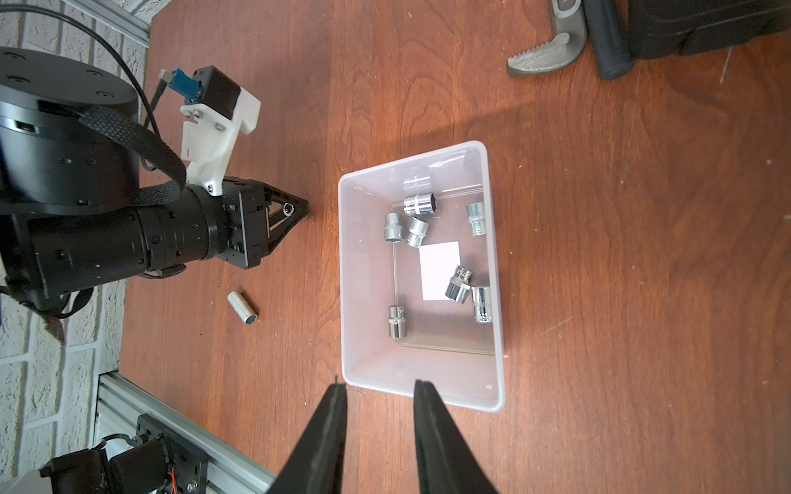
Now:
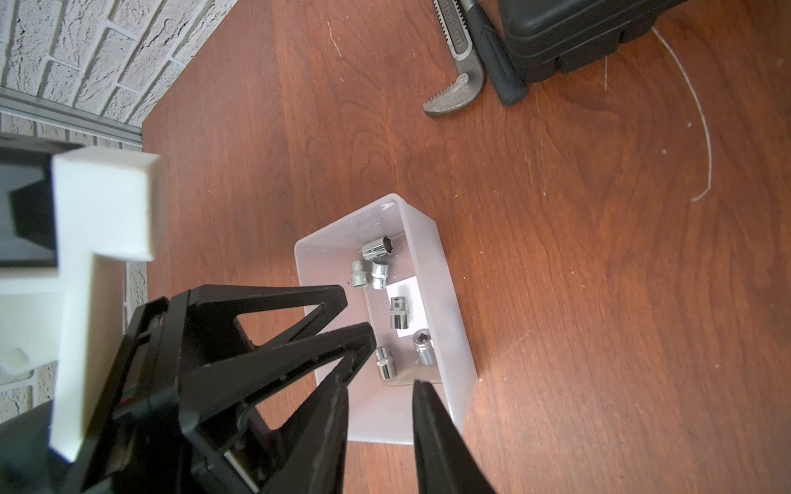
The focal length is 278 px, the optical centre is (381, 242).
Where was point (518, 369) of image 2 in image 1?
[550, 352]
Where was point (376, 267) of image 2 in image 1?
[416, 223]
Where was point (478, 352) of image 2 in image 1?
[510, 329]
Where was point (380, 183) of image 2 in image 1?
[434, 137]
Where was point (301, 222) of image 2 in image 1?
[332, 162]
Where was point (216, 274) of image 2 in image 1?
hidden
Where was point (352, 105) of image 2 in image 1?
[417, 45]
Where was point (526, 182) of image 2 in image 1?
[604, 166]
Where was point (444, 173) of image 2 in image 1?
[512, 140]
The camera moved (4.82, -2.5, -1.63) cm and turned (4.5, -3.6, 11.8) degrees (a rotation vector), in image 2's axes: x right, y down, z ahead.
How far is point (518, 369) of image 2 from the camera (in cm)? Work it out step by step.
In image 1: (550, 352)
Lens distortion: small, but non-square pixels can throw off triangulation
Depth by eye: about 20.3 cm
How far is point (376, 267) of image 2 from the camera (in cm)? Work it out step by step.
In image 1: (416, 223)
Lens distortion: small
Without the rotation = (416, 223) rotated by (-4.5, 3.6, -11.8) degrees = (431, 236)
Shift in x = 431 - 376 = 55 px
Pixels from centre = 431 - 381 = 50 px
Depth = (focal length * move right - pixels from centre * move ahead) / shift = (278 * 4.82 - 50 * (-1.63)) / 55 = (1339.96 - (-81.5)) / 55 = 1421.46 / 55 = 25.8 cm
